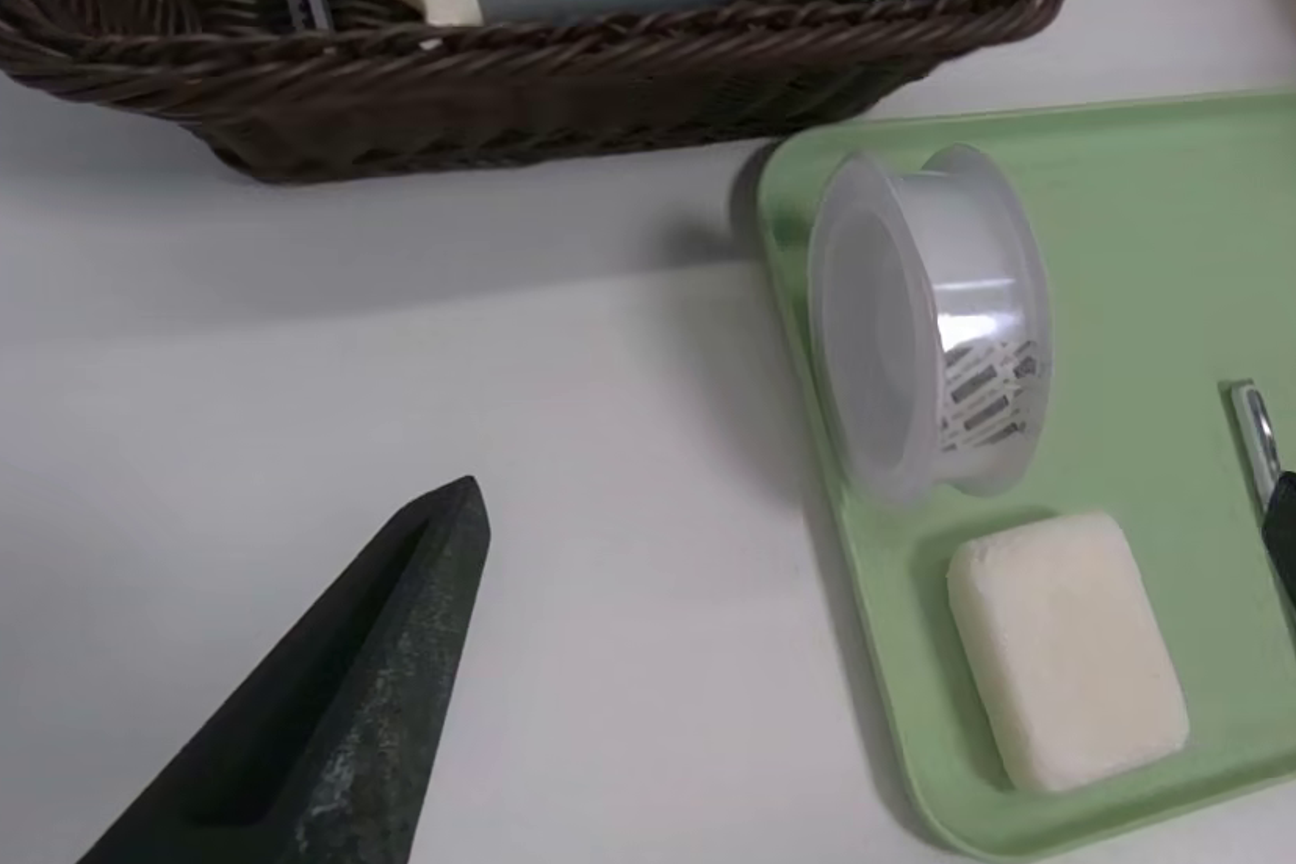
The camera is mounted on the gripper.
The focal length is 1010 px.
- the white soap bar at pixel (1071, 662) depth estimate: 32.2 cm
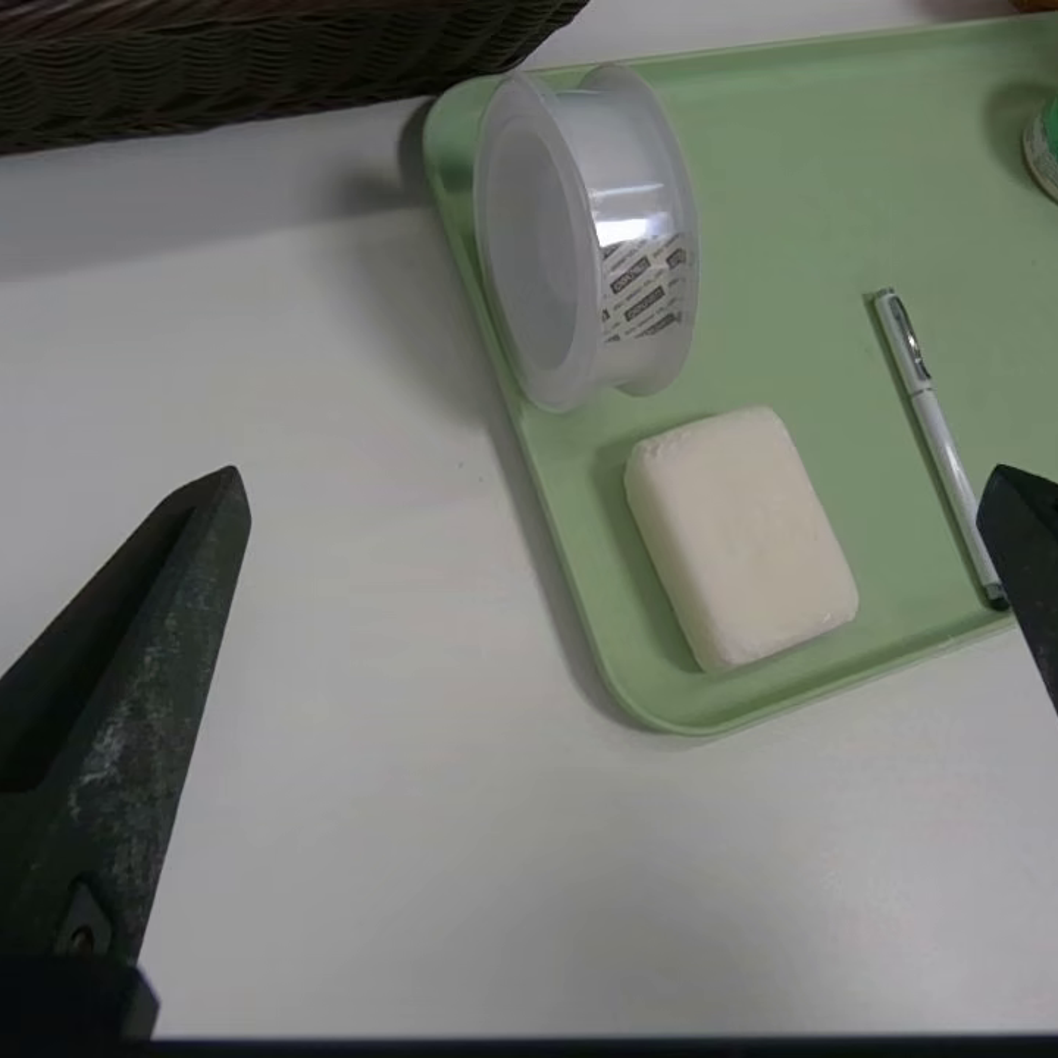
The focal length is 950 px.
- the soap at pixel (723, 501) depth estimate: 32.7 cm
